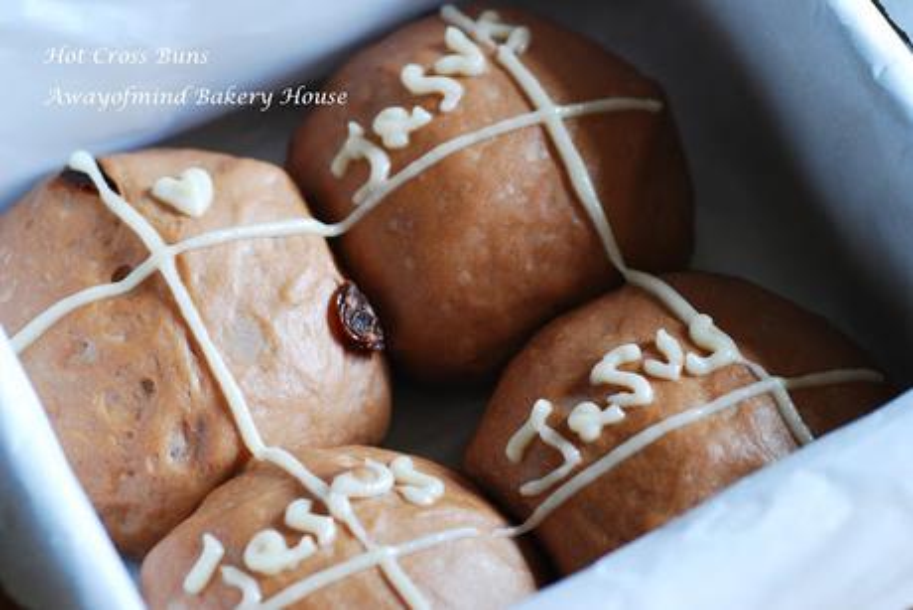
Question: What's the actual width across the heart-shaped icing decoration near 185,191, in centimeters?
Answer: 1.1 cm

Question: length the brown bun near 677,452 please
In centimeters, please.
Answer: 7.4 cm

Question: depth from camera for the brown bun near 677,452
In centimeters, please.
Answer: 38.6 cm

